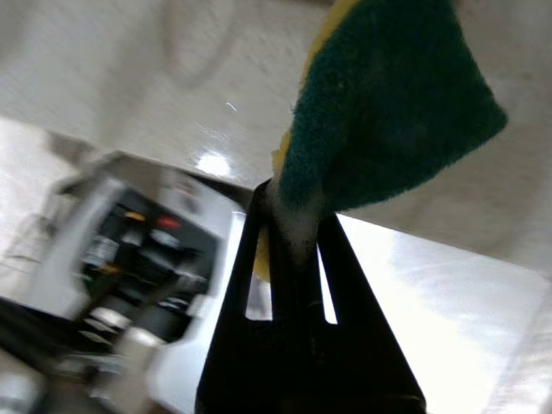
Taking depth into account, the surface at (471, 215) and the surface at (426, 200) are 0.024 m apart.
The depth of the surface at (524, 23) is 0.209 m.
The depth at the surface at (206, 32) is 0.220 m.
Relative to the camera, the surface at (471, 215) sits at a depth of 0.231 m.
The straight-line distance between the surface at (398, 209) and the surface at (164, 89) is 0.147 m.
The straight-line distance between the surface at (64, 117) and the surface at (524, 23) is 0.253 m.
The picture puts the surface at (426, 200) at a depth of 0.234 m.
